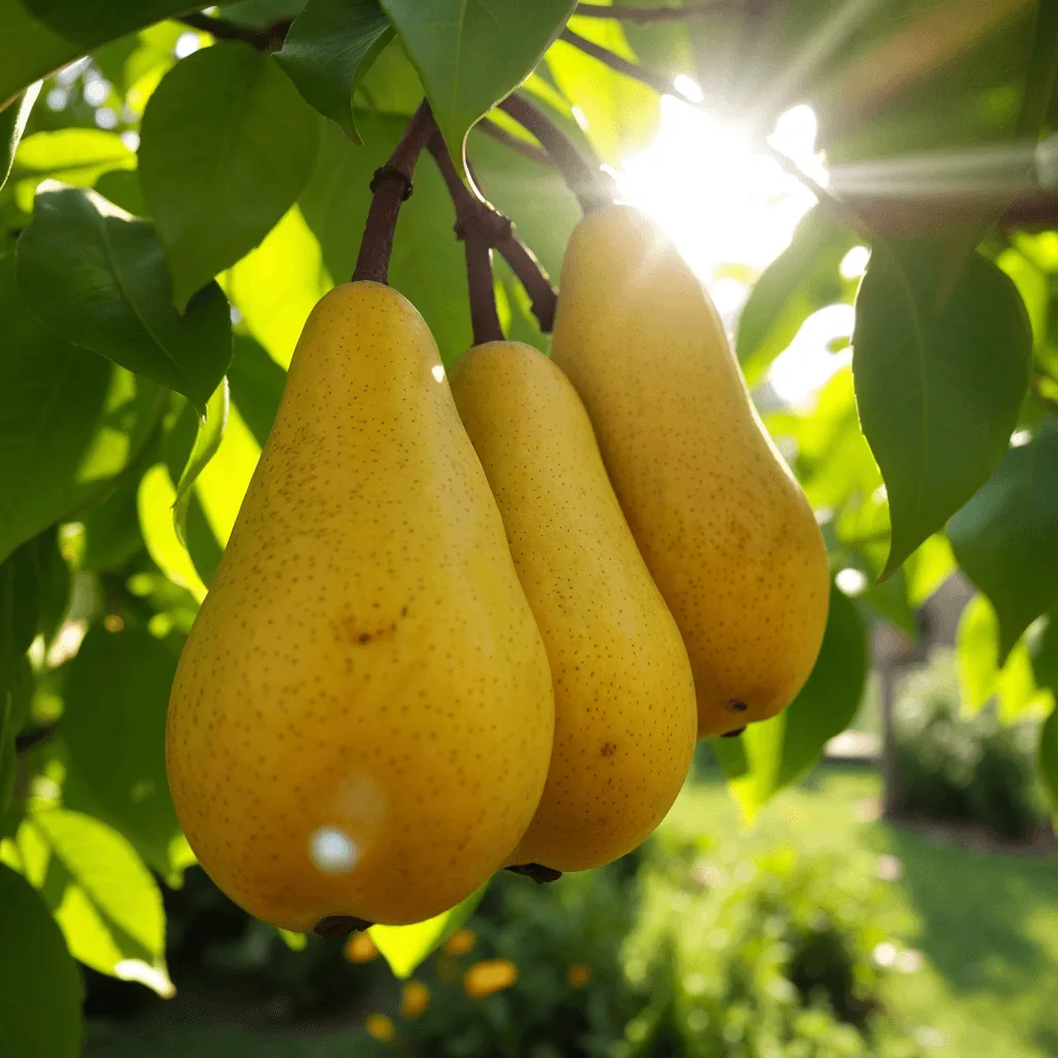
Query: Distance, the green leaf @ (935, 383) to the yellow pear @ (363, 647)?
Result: ~6.2 inches
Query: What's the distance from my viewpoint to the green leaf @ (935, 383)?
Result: ~14.8 inches
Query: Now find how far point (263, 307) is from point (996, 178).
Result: ~9.3 inches
